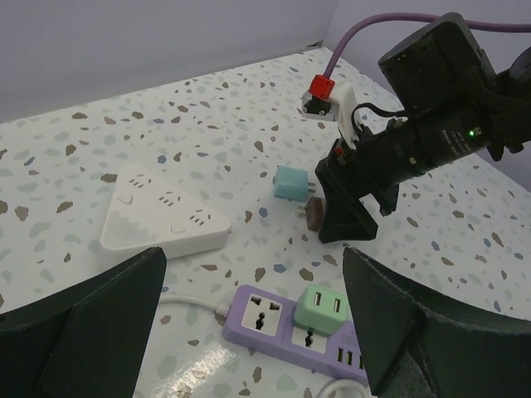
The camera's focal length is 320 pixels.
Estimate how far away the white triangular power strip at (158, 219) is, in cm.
33.0
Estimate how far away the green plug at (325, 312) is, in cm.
27.7
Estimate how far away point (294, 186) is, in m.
0.43
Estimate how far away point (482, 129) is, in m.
0.27
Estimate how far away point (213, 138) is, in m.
0.49
